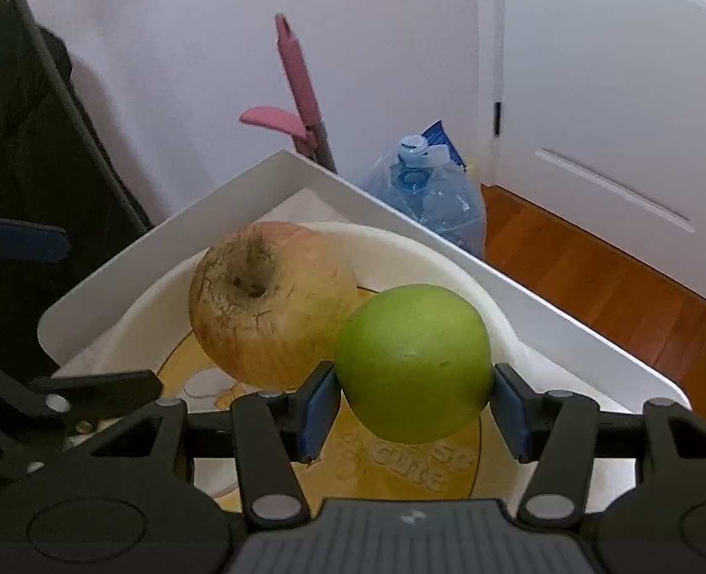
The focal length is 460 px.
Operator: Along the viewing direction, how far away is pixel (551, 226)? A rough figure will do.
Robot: 125 centimeters
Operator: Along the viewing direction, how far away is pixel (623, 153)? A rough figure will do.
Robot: 94 centimeters
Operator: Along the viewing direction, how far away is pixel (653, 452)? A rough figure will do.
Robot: 6 centimeters
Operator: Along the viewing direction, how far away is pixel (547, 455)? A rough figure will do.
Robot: 7 centimeters
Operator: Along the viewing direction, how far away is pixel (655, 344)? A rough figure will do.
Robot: 97 centimeters
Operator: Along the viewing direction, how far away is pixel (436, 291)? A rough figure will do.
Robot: 13 centimeters
